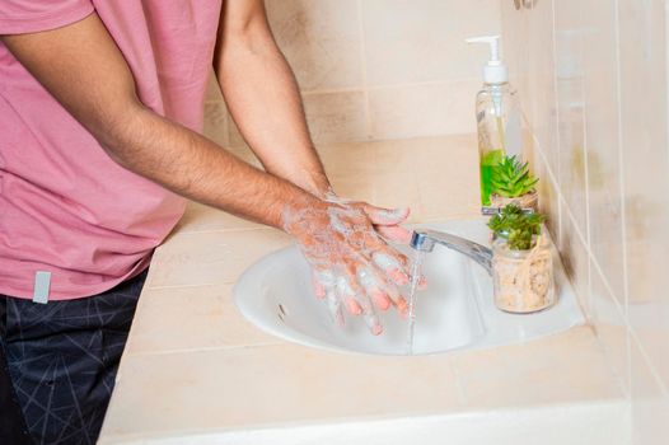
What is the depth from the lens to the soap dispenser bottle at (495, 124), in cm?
204.2
